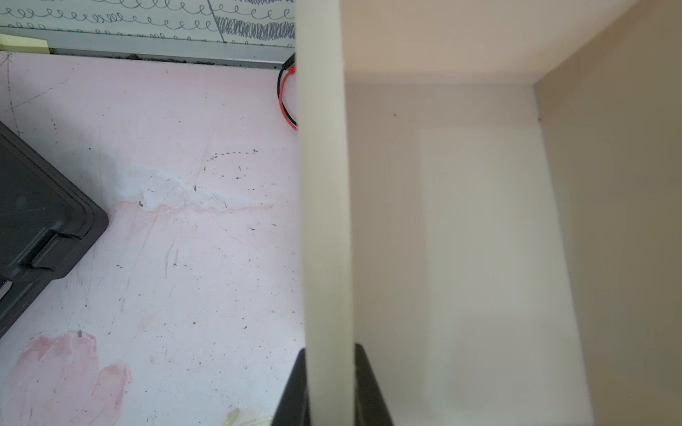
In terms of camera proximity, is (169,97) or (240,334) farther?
(169,97)

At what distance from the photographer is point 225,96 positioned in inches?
13.43

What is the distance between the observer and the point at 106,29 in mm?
343

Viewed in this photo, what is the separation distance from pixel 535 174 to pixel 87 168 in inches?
15.97

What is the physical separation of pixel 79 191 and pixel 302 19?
1.071 ft

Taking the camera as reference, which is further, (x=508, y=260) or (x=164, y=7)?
(x=164, y=7)

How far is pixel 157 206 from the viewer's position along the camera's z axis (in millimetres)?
319

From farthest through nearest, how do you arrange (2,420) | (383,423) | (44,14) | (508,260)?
(44,14) → (2,420) → (508,260) → (383,423)

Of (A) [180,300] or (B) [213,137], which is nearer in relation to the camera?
(A) [180,300]

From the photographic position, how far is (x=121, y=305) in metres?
0.30

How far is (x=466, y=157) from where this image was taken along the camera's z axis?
176mm

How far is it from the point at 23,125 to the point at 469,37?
1.433ft

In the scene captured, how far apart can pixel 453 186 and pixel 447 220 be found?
19mm

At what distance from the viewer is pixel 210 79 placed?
34.2cm

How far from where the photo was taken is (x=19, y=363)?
0.29 metres

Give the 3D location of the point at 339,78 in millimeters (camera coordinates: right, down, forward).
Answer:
(-1, -32, 76)

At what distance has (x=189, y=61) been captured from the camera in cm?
35.7

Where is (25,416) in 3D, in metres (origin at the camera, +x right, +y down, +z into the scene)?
(-0.291, 0.175, 0.285)

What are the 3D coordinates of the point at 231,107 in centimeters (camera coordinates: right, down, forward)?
(-12.5, -11.3, 34.0)

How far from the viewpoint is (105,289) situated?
0.998 feet

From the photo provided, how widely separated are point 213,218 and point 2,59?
0.954ft

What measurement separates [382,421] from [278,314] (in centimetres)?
26.6

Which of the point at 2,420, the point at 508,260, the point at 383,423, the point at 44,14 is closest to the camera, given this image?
the point at 383,423
